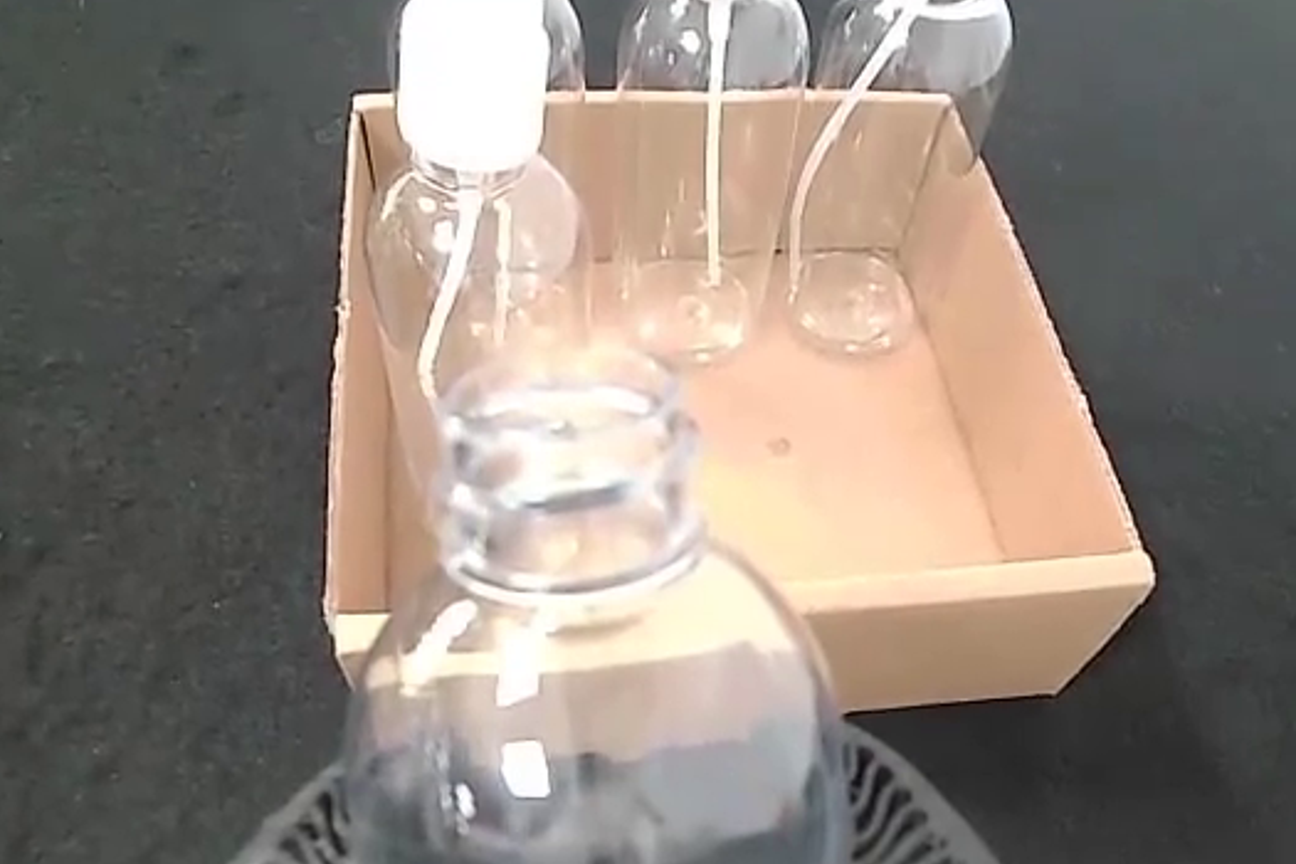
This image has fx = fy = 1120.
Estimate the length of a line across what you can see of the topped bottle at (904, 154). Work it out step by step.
True size: about 3.7 cm
Opposite edges: (817, 133), (965, 170)
Apparent size = sqrt((965 - 817)^2 + (170 - 133)^2) = 153 px
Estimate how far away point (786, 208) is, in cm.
28.2
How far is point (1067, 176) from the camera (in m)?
0.331
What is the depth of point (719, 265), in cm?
27.7
